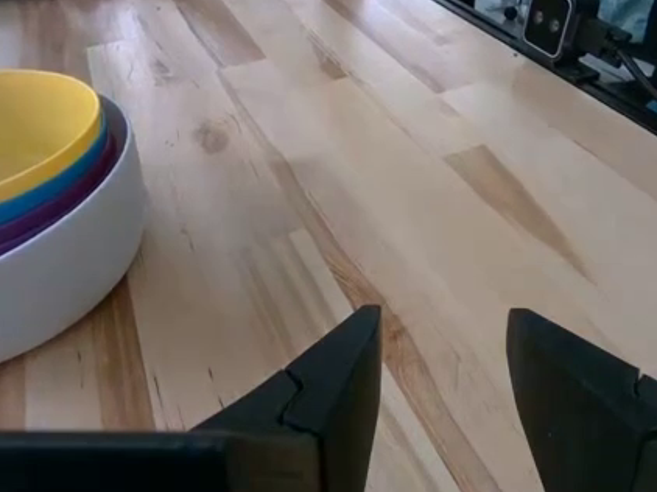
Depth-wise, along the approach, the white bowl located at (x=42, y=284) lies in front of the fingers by 70 mm.
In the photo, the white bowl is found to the left of the gripper.
